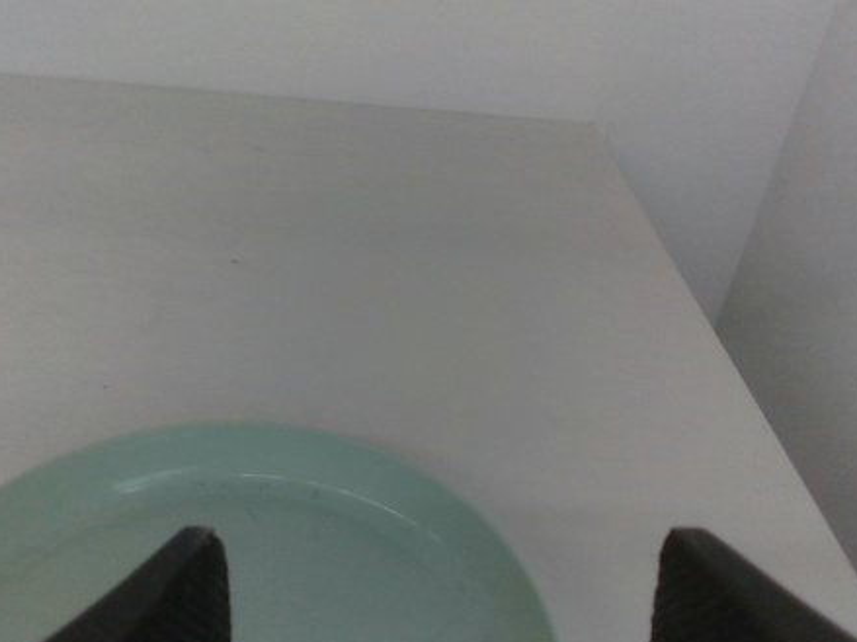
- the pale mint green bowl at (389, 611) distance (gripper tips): 15.4 centimeters
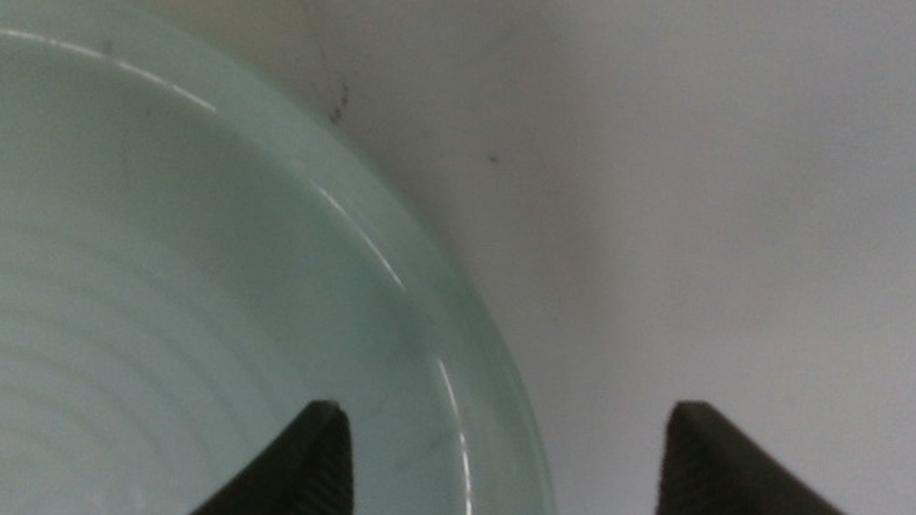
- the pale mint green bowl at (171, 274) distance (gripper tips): 6.0 centimeters
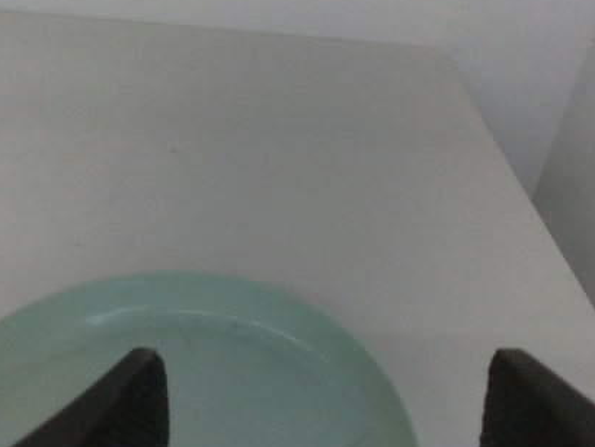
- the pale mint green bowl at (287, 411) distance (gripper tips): 15.3 centimeters
